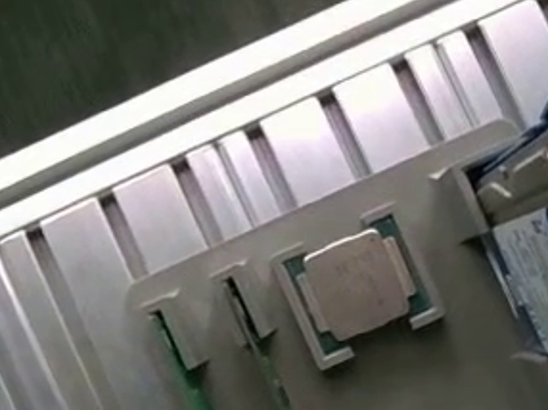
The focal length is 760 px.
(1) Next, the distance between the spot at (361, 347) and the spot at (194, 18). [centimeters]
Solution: 101.0 centimeters
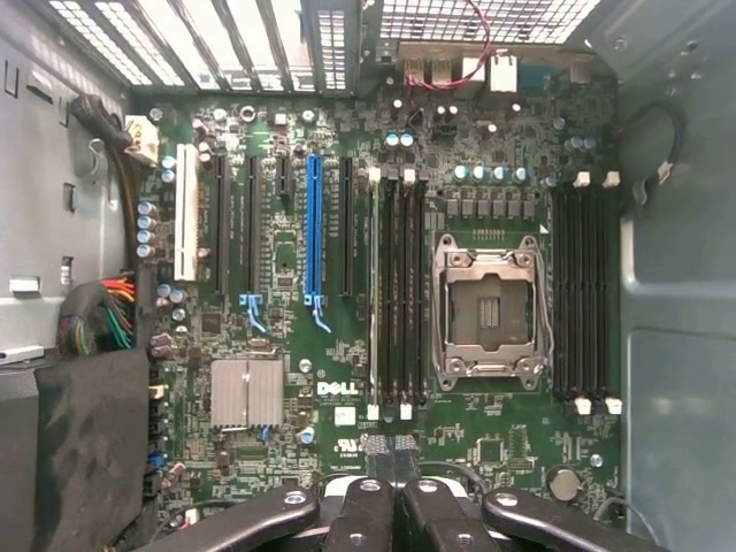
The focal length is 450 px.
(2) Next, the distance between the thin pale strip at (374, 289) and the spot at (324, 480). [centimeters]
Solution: 12.9 centimeters
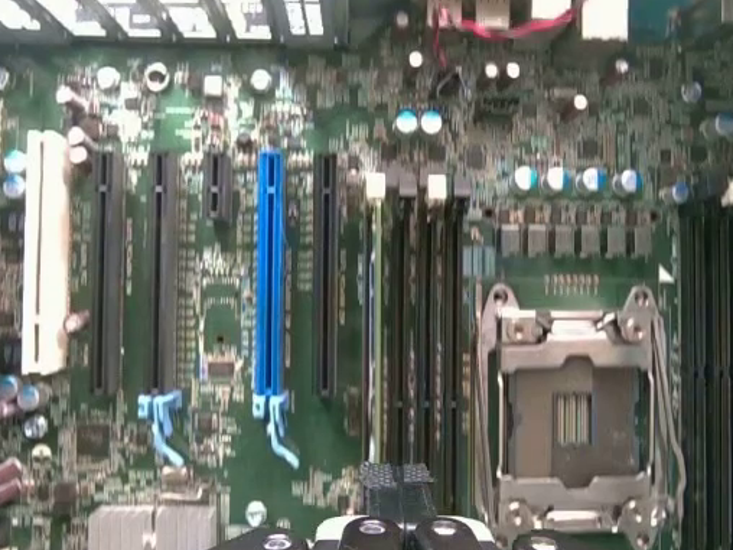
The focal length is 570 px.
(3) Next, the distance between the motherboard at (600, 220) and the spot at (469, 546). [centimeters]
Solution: 16.5 centimeters
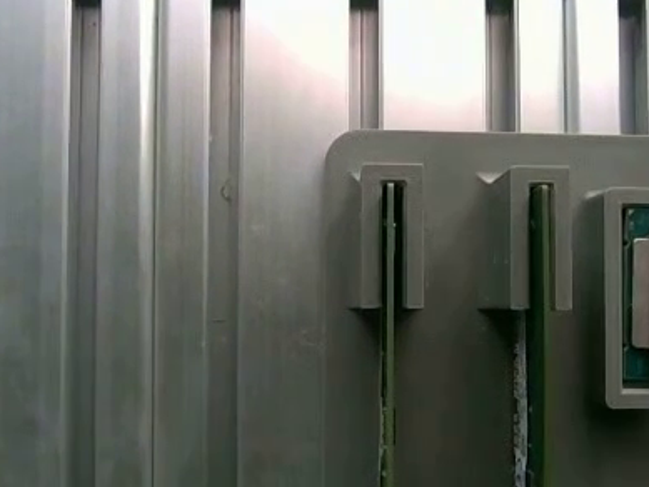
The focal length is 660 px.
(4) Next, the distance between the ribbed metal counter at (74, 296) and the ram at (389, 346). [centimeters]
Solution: 9.3 centimeters
